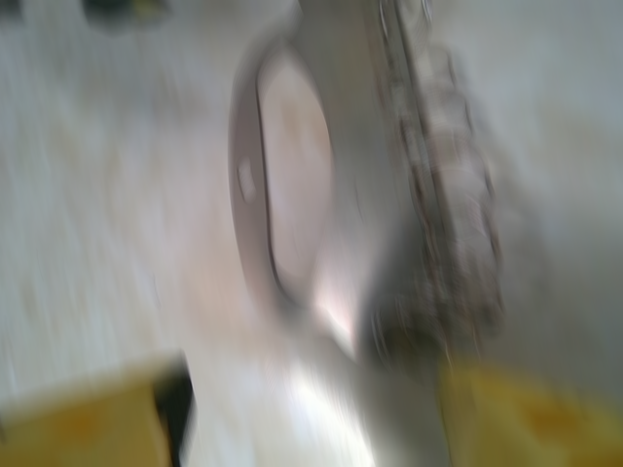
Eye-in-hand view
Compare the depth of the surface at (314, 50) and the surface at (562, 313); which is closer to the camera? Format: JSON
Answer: {"answer": "surface at (562, 313)"}
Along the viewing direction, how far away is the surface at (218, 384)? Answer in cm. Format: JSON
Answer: {"answer_cm": 14.9}
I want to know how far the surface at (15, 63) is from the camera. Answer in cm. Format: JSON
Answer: {"answer_cm": 34.8}
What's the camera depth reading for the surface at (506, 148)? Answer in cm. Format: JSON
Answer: {"answer_cm": 10.9}
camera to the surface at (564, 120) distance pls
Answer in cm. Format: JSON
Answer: {"answer_cm": 10.2}
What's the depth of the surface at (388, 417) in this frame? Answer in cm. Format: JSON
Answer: {"answer_cm": 11.2}
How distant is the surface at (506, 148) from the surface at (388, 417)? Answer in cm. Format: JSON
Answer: {"answer_cm": 8.5}
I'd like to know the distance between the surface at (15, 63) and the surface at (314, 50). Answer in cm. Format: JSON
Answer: {"answer_cm": 34.6}
